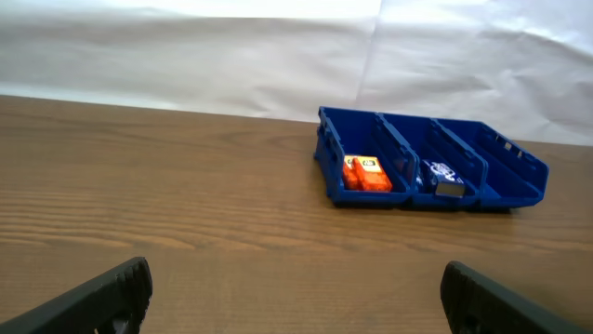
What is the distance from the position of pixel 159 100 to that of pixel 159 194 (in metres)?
0.26

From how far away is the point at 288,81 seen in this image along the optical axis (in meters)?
0.55

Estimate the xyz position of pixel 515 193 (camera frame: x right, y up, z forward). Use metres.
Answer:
(0.311, -0.037, 0.431)

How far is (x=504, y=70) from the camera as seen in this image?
0.58 meters

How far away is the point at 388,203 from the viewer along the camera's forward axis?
392mm

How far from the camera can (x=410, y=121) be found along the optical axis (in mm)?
490

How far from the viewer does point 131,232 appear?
308mm

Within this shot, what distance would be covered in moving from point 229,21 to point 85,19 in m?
0.23

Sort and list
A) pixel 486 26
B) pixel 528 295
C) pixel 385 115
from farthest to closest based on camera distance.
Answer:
pixel 486 26, pixel 385 115, pixel 528 295

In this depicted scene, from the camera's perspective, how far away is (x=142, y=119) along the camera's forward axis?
519 mm

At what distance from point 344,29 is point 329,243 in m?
0.37

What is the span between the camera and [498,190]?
456 mm

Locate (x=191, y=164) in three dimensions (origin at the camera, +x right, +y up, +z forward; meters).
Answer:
(-0.151, 0.004, 0.429)

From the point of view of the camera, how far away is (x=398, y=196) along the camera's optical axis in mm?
379

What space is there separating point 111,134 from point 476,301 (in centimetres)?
52.2

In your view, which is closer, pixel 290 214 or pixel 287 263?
pixel 287 263

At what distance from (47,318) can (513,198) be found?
48.6cm

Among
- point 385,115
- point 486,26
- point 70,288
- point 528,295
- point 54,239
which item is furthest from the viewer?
point 486,26

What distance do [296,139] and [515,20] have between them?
442 mm

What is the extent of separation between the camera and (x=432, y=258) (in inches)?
13.72

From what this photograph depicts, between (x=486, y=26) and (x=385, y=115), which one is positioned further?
(x=486, y=26)

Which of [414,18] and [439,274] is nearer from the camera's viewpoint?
[439,274]

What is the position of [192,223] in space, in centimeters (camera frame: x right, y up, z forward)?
(-11.6, -6.3, 33.3)
